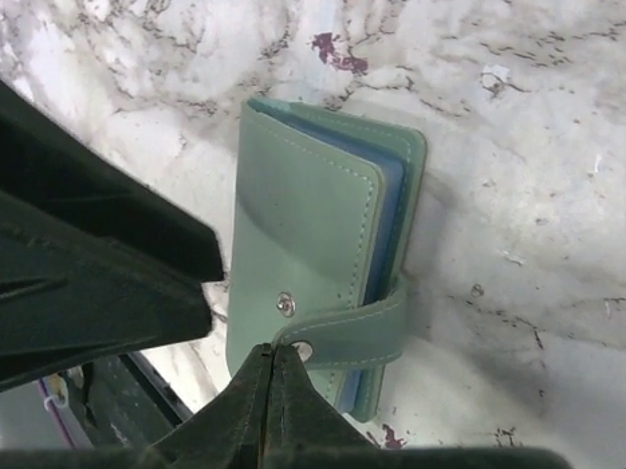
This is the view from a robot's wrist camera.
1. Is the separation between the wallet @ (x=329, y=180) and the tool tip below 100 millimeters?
yes
